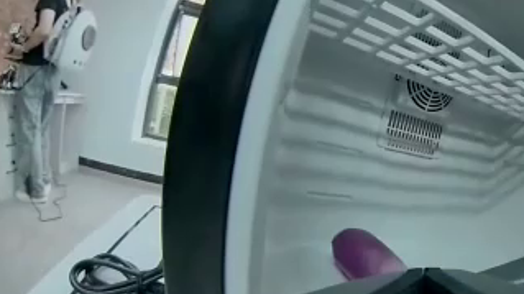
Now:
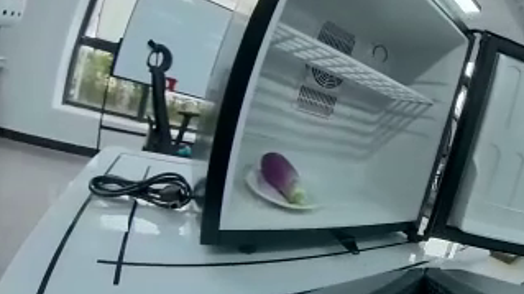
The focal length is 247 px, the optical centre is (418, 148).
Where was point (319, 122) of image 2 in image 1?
[418, 165]
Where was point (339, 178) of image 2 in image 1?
[447, 244]
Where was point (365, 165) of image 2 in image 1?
[483, 221]
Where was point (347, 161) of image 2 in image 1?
[459, 219]
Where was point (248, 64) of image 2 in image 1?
[244, 39]
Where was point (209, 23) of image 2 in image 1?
hidden
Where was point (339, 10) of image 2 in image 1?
out of view
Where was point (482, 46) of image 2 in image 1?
out of view
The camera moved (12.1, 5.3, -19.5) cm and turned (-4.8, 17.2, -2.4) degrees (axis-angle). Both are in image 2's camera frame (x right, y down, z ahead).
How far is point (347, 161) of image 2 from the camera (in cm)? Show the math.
Match in image 1: (459, 219)
Lens distortion: small
Corrected for the turn = (459, 219) rotated by (4.8, -17.2, 2.4) degrees = (382, 197)
Shift in y = 197 - 161 = 36 px
Pixels from centre = 197 - 148 = 49 px
Depth = (focal length * move down - pixels from centre * move ahead) / shift = (247 * 5.3 - 49 * (-19.5)) / 36 = (1309.1 - (-955.5)) / 36 = 2264.6 / 36 = 62.9 cm
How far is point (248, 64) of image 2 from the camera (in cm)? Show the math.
Match in image 1: (244, 39)
Lens distortion: too large to triangulate
Depth by eye: about 23.6 cm
